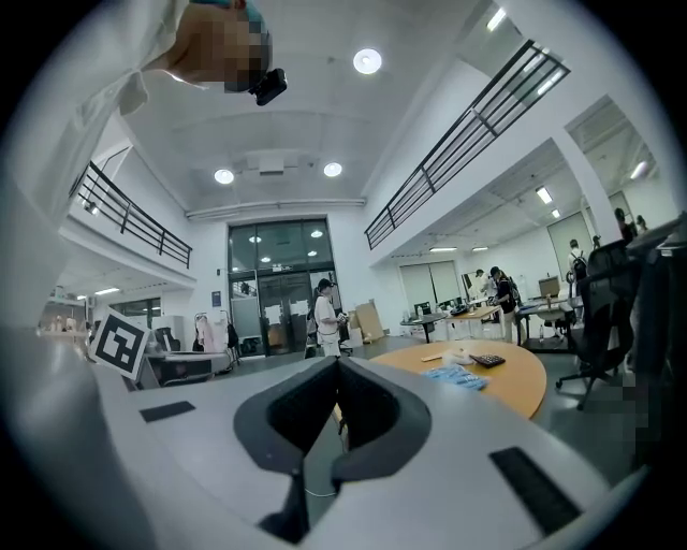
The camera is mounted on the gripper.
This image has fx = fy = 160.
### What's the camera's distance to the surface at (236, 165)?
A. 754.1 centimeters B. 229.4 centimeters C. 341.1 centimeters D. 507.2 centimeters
C

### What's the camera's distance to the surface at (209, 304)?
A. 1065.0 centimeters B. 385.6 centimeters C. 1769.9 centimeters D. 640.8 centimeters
B

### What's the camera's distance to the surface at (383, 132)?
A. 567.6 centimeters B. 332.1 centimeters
B

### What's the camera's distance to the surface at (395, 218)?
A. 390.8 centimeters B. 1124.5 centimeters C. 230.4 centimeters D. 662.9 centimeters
A

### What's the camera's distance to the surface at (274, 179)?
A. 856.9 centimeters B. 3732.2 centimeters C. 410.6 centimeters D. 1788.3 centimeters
C

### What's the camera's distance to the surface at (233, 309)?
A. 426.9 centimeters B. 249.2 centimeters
A

